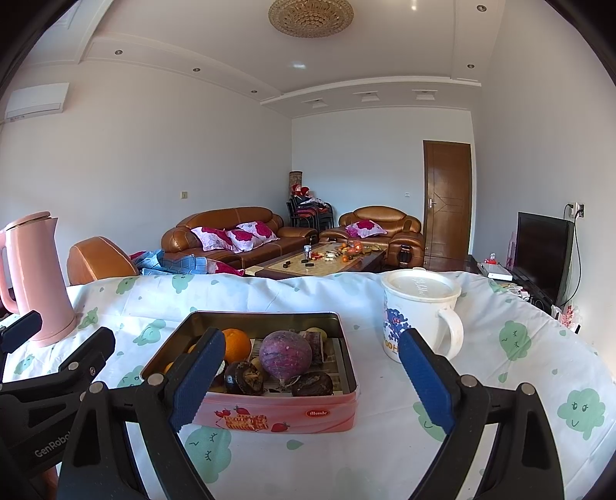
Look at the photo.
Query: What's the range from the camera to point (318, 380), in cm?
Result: Around 20.0 cm
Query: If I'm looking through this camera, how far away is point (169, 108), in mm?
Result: Around 2082 mm
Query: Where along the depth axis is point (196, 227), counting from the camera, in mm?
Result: Around 2550 mm
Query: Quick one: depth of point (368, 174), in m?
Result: Around 4.024 m
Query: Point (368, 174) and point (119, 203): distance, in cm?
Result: Around 390.9 cm
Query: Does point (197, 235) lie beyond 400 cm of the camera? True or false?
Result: False
